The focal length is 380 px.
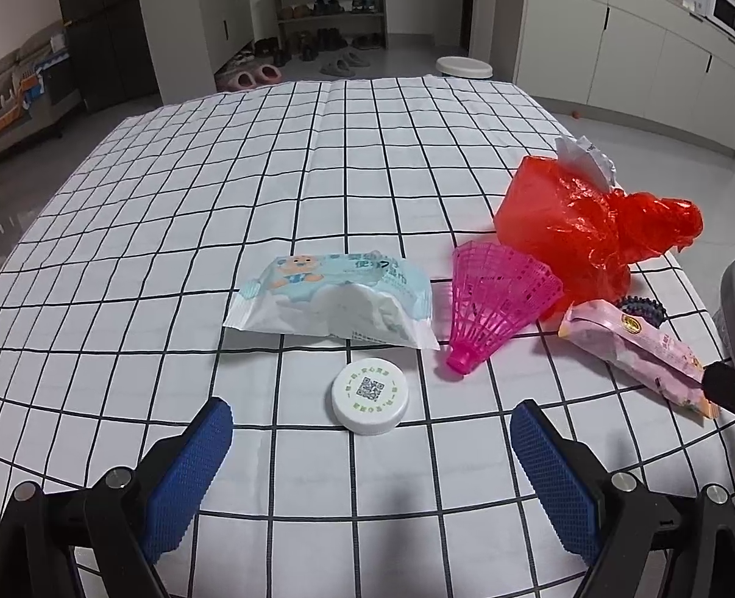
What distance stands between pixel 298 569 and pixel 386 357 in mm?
120

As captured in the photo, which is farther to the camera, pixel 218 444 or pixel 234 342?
pixel 234 342

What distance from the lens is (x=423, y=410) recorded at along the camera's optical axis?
183mm

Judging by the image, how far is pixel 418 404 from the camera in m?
0.19

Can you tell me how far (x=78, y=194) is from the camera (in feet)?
1.14

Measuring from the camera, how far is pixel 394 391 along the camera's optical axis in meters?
0.18

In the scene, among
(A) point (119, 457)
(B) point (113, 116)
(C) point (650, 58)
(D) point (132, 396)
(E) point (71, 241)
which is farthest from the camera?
(B) point (113, 116)

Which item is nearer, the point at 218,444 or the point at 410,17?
the point at 218,444

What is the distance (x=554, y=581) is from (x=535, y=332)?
0.14 metres

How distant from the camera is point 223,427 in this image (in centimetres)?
10.2

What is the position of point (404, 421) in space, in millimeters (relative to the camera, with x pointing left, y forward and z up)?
(-19, 180, -61)

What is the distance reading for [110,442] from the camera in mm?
167

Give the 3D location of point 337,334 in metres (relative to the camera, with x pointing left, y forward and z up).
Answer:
(0.016, 0.203, -0.019)

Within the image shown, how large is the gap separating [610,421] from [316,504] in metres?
0.16

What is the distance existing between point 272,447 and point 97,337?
158mm

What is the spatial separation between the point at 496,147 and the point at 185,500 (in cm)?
40.0

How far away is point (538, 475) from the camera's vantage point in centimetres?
8.7

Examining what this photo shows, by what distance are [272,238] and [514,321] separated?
17.8 cm

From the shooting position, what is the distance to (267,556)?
0.13 metres

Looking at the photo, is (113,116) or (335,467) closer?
(335,467)

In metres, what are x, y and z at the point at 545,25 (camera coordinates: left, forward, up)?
(-0.758, 1.147, 1.173)

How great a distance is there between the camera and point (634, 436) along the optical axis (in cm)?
16.1

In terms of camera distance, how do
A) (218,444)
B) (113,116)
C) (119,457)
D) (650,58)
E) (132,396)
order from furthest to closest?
(113,116) > (650,58) > (132,396) > (119,457) > (218,444)
